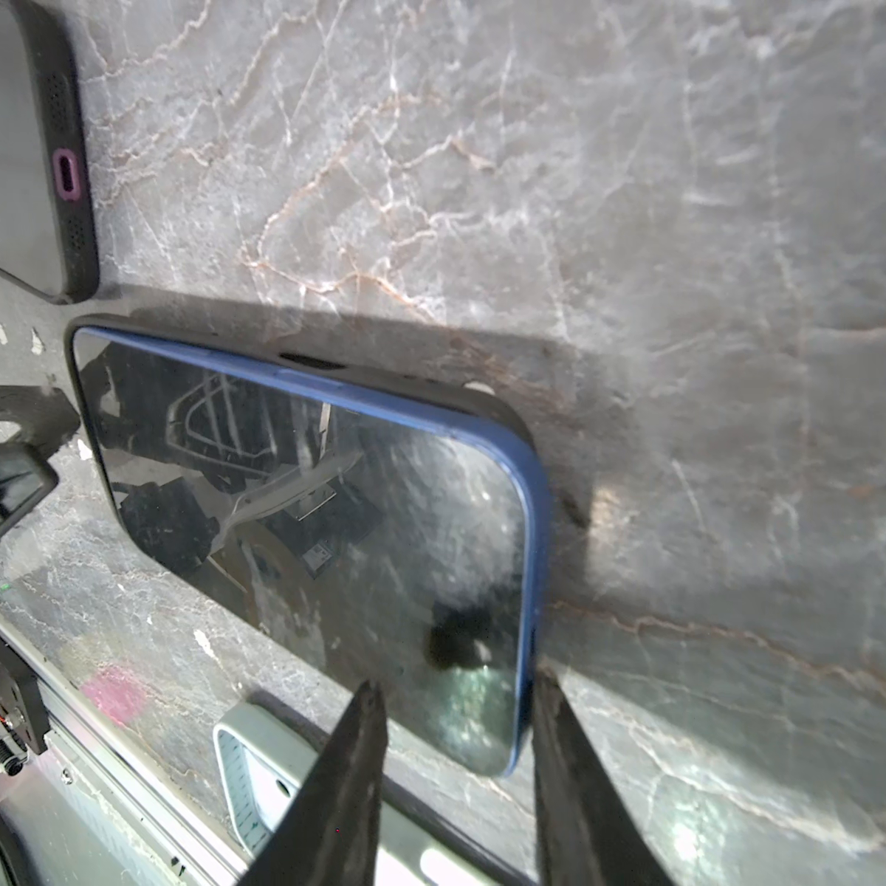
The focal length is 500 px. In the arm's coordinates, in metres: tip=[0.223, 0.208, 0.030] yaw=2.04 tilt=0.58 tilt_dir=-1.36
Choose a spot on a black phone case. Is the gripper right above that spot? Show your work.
Black phone case: pixel (43, 35)
Spot straight below the gripper: (468, 683)
Error right in the picture ≈ -0.126 m
Error up in the picture ≈ 0.123 m
Picture right, in the arm's axes = (cos(yaw), sin(yaw)) = (cos(2.04), sin(2.04)) = (-0.452, 0.892)
Picture up, in the arm's axes = (-sin(yaw), cos(yaw)) = (-0.892, -0.452)
Move = error right × picture right + error up × picture up = -0.126 × (-0.452, 0.892) + 0.123 × (-0.892, -0.452) = (-0.053, -0.168) m
Goal = tip + move = (0.223, 0.208) + (-0.053, -0.168) = (0.170, 0.040) m
Distance to move = √((-0.053)² + (-0.168)²) = 0.176 m
Lined up (within 0.02 m)? 0.176 ≥ 0.02, so no
